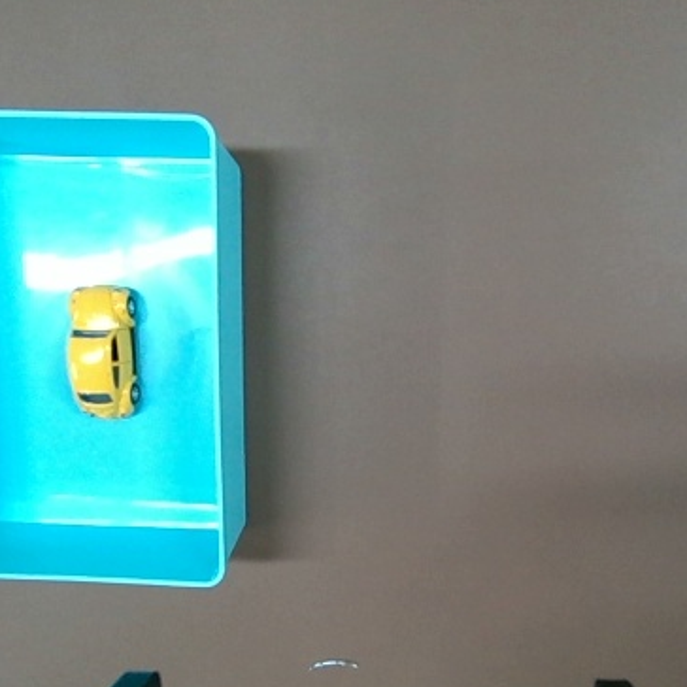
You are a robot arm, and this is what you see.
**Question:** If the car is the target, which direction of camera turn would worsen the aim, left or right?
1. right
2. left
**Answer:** 1. right

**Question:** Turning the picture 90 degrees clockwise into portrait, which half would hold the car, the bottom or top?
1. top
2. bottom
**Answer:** 1. top

